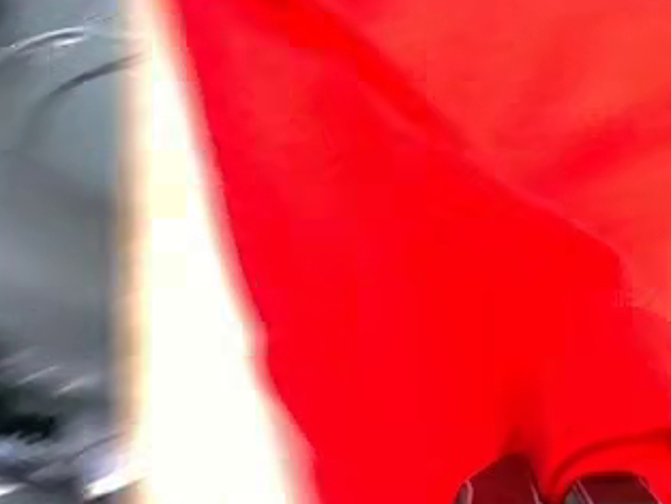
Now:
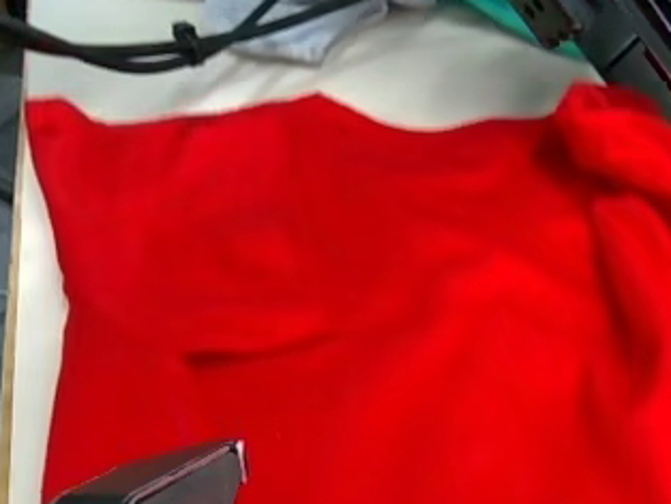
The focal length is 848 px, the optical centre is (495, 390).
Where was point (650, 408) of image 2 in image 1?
out of view
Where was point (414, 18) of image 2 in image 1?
out of view
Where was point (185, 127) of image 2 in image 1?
out of view
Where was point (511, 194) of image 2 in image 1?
out of view
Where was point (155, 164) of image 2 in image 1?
out of view
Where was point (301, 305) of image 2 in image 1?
out of view
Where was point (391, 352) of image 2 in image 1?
out of view
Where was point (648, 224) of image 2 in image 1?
out of view
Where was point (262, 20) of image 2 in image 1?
out of view
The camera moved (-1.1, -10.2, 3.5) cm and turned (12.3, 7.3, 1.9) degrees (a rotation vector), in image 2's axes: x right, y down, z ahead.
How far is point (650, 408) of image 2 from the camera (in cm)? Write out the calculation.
In image 1: out of view, so can't triangulate
Depth by eye ≈ 24.3 cm
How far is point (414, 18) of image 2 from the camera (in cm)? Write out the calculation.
In image 1: out of view, so can't triangulate
Depth by eye ≈ 40.7 cm
